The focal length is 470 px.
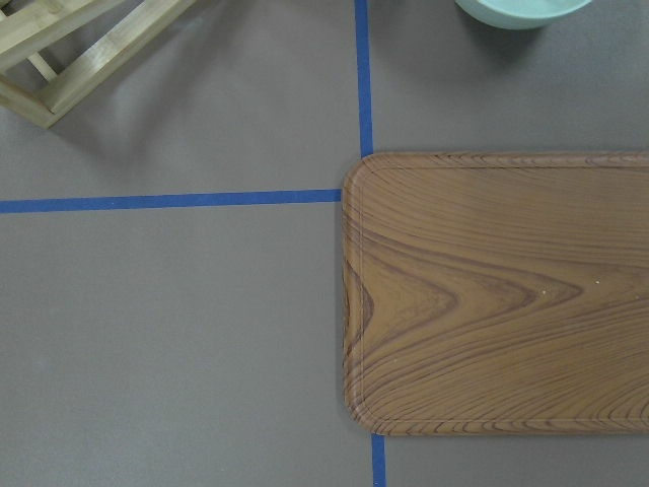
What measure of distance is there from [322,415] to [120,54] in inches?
12.74

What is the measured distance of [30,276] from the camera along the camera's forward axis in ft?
1.236

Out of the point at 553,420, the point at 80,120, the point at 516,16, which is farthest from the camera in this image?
the point at 80,120

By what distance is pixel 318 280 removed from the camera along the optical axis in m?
0.373

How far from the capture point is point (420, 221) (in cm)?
36.4

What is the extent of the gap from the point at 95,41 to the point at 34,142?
0.316ft

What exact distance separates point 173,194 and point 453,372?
260 mm

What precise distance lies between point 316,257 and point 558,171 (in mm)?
198

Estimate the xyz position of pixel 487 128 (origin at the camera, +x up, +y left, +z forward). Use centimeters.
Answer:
(9.4, -13.0, 37.8)

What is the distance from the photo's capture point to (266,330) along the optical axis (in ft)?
1.220

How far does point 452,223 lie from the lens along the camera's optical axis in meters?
0.364

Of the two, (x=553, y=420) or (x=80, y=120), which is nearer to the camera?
(x=553, y=420)

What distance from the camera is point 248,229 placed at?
0.376m

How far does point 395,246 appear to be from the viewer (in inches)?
14.33

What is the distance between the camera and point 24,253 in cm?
37.8

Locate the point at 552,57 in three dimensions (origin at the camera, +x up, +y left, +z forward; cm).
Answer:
(15.3, -18.3, 38.0)

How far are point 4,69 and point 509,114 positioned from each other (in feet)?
1.183

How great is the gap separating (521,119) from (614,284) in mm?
147

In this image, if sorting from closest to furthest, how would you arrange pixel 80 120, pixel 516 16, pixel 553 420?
pixel 516 16
pixel 553 420
pixel 80 120

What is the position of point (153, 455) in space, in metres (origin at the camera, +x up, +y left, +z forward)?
(-0.163, 0.134, 0.368)

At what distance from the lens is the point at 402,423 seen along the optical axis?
0.359 metres

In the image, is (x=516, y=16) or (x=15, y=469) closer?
(x=516, y=16)

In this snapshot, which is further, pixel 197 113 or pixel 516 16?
pixel 197 113
